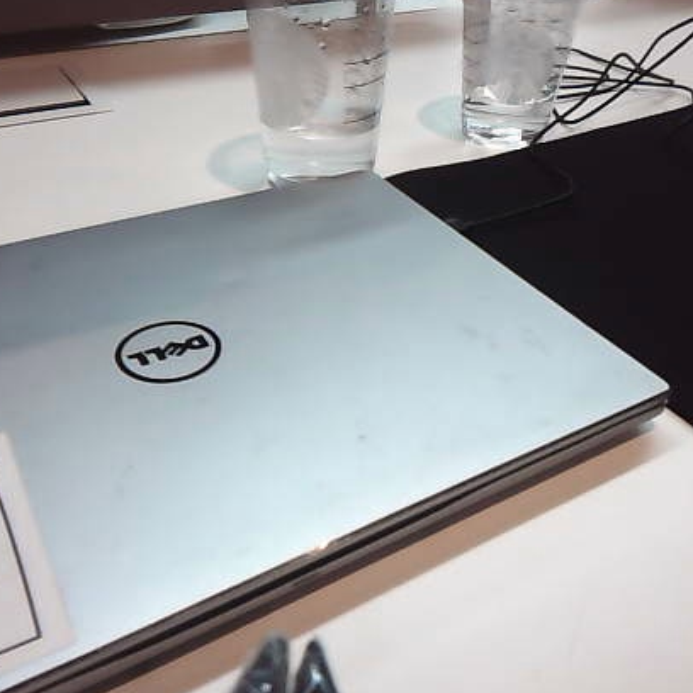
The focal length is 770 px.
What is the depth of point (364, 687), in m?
0.220
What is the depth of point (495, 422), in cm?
28.3
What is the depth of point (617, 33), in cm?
80.4
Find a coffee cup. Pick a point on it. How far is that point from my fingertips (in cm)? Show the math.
Where the fingertips would meet: pixel (294, 667), depth ≈ 9.5 cm
Coffee cup: pixel (318, 60), depth ≈ 41.0 cm
Forward = object depth − fingertip depth = 41.0 − 9.5 = 31.5 cm
Right of the fingertips ≈ -1.8 cm
Down from the fingertips ≈ -19.6 cm
Straight-line distance = √(forward² + right² + down²) = √(31.5² + (-1.8)² + (-19.6)²) = 37.1 cm
